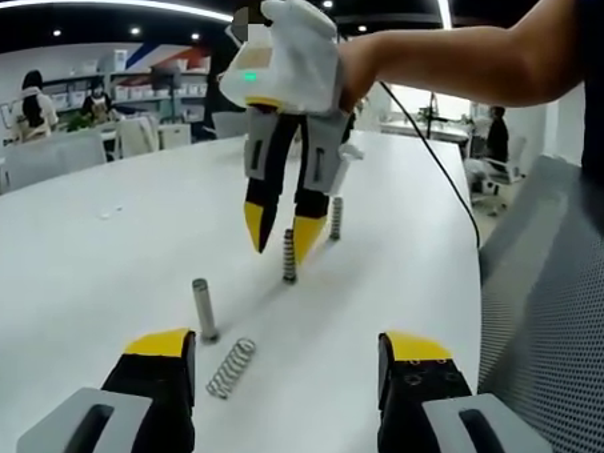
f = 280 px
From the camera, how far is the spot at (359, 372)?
7 in
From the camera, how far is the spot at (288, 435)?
6 in
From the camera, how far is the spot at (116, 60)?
133 in
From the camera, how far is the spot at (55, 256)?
11 in
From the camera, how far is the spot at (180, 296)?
10 in
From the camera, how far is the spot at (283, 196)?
22 in
